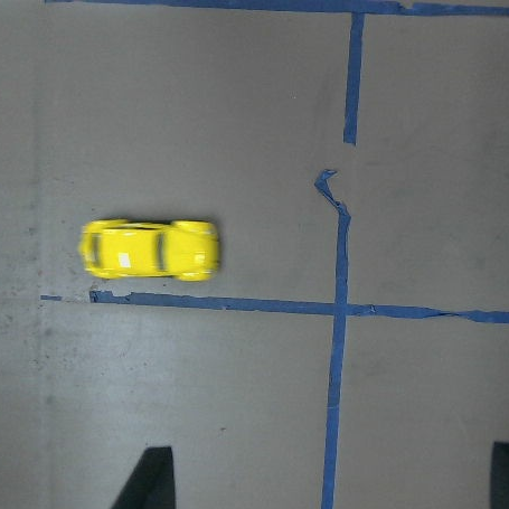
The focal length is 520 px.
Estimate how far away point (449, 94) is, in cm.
40.8
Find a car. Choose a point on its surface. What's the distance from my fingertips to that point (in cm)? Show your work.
Where the fingertips would meet: at (330, 459), depth ≈ 16.0 cm
Car: at (118, 248), depth ≈ 40.7 cm
Ahead = object depth − fingertip depth = 40.7 − 16.0 = 24.7 cm
Right of the fingertips ≈ -15.1 cm
Down from the fingertips ≈ -7.3 cm
Distance = √(ahead² + right² + down²) = √(24.7² + (-15.1)² + (-7.3)²) = 29.9 cm
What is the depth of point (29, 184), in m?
0.423
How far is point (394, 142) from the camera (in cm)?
41.3
